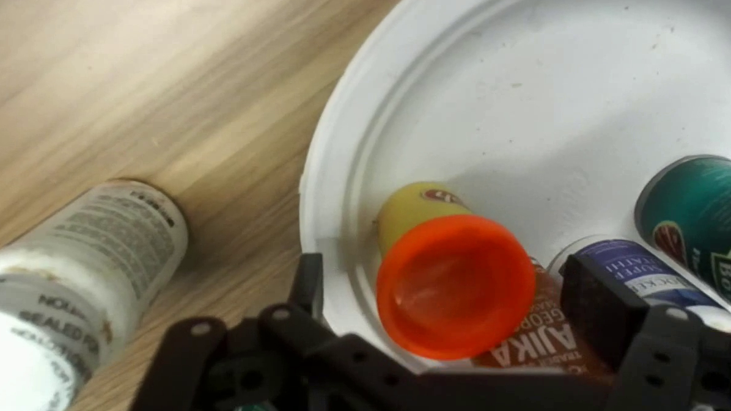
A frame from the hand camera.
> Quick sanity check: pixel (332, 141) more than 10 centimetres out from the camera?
Yes
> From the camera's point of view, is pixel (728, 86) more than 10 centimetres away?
Yes
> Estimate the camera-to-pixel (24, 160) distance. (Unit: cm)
17.4
